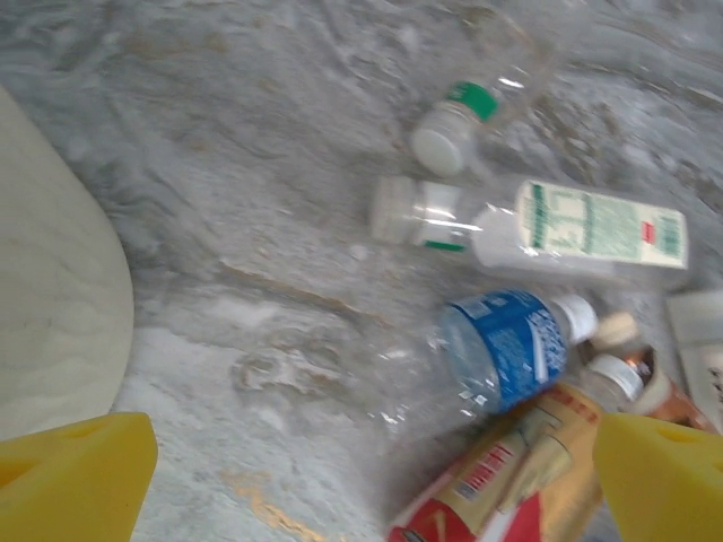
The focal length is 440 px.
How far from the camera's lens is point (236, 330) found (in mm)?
263

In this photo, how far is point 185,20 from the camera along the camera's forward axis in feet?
0.942

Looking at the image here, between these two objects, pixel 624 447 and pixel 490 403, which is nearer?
pixel 624 447

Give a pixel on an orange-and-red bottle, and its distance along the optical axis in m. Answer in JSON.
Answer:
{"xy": [507, 481], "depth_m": 0.233}

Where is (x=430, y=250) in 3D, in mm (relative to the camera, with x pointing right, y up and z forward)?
(44, 15, 306)

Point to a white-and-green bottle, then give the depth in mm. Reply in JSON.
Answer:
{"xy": [588, 225], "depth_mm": 265}

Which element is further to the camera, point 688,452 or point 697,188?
point 697,188

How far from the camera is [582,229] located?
26.4 centimetres

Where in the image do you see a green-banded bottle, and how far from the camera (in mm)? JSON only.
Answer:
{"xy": [456, 124], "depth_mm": 274}

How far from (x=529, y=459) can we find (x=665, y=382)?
0.404 ft

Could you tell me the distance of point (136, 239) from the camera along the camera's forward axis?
0.843 feet

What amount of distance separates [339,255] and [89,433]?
0.214 m

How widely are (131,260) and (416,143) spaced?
0.616 feet

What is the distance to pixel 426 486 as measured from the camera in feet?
0.911

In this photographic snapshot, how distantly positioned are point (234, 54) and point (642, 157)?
1.099 feet

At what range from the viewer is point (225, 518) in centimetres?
24.4

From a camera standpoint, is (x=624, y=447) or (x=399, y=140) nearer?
(x=624, y=447)

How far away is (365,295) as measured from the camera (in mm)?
288

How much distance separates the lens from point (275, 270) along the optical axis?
0.902 feet

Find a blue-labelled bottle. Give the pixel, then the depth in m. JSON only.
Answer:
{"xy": [503, 351], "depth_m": 0.240}

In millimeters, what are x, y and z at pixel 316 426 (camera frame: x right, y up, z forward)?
(-30, -93, 266)
